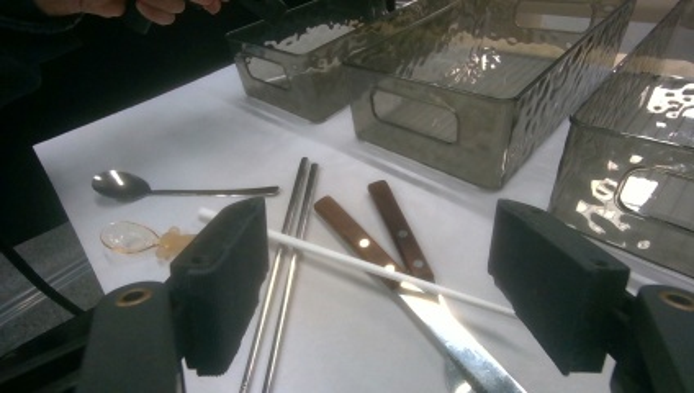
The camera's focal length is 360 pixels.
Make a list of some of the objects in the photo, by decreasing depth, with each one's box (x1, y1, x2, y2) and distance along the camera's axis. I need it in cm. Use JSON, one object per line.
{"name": "transparent gray plastic bin", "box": [344, 0, 635, 190], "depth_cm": 38.5}
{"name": "transparent gray plastic bin", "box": [226, 0, 450, 123], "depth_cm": 34.9}
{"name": "metal spoon", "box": [92, 170, 280, 201], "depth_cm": 32.6}
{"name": "metal chopstick", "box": [262, 164, 318, 393], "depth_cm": 30.6}
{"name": "transparent amber spoon", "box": [100, 221, 195, 260], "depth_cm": 28.9}
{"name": "metal chopstick", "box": [239, 157, 309, 393], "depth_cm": 27.4}
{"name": "wooden handle knife", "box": [368, 180, 434, 282], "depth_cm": 26.8}
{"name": "wooden handle knife", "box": [314, 196, 406, 288], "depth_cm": 26.7}
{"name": "transparent gray plastic bin", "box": [550, 0, 694, 277], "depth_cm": 18.3}

